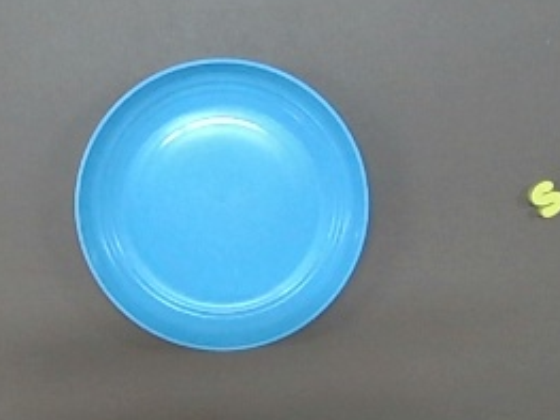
Query: Determine the physical width of the blue plate.
Result: approx. 19.7 cm
